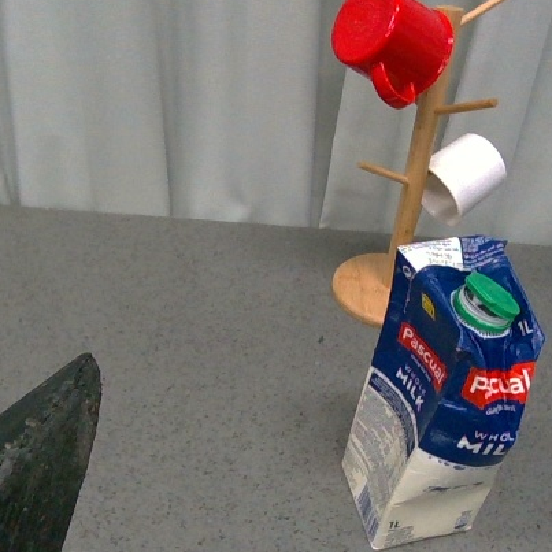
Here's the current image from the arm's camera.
What's the red cup's width, in centimeters? Roughly is fine. Digits only.
Answer:
6
Along whichever side is longest, how long is the red cup, in centimeters? Roughly is fine. Digits only.
Answer:
9
distance camera the red cup
In centimeters, please. Roughly is fine. Digits only.
Answer:
40
